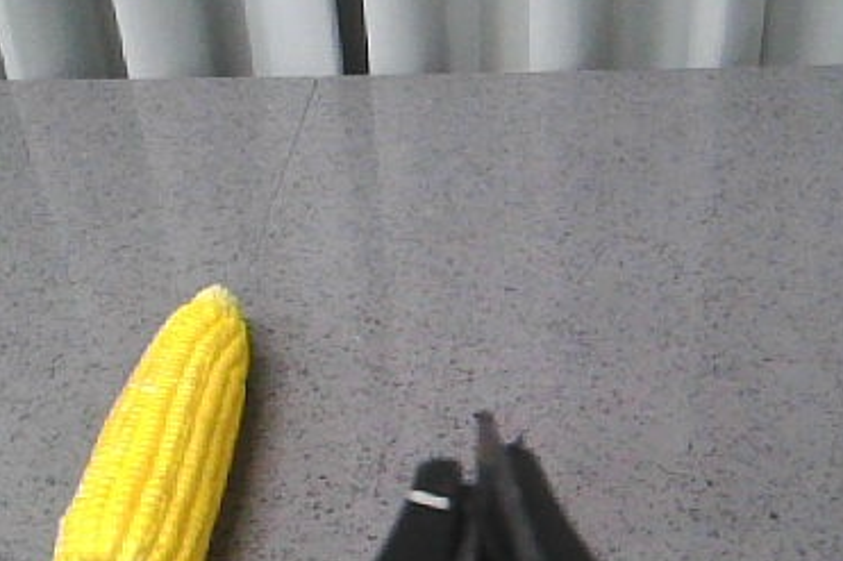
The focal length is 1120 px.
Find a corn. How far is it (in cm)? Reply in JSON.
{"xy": [137, 523], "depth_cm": 37.3}
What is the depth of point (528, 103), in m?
0.744
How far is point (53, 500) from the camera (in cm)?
44.5
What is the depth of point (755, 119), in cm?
71.2
